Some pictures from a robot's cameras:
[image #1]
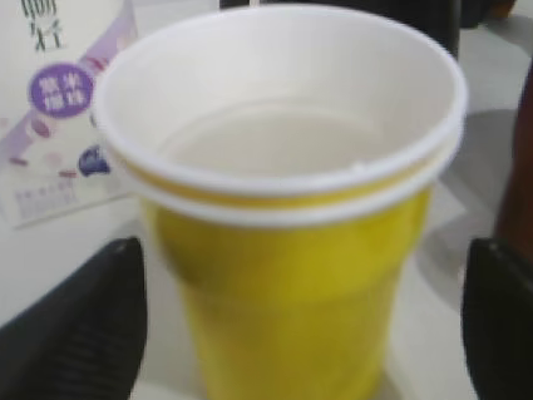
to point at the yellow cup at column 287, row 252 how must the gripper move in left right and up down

The offset is 0.002 m to the left and 0.016 m up.

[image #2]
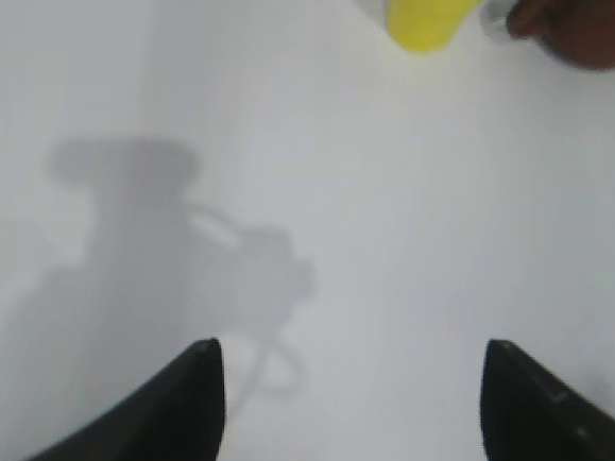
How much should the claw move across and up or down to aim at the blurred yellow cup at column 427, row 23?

I'd say 0.052 m to the right and 0.079 m up.

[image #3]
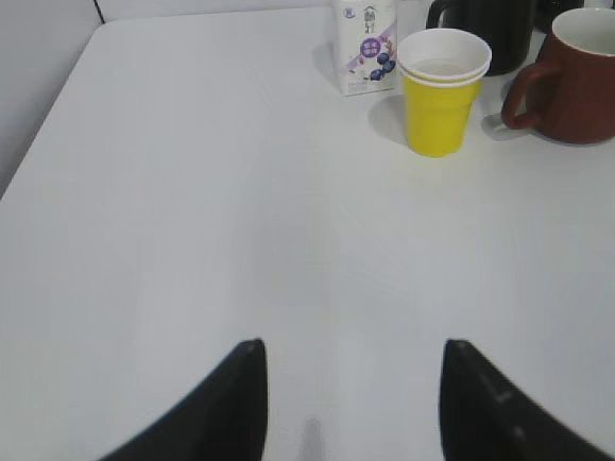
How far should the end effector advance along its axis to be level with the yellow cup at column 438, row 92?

0.302 m along the approach axis.

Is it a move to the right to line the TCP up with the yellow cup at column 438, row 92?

yes

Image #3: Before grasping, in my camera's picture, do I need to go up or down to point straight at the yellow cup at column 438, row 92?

It's up.

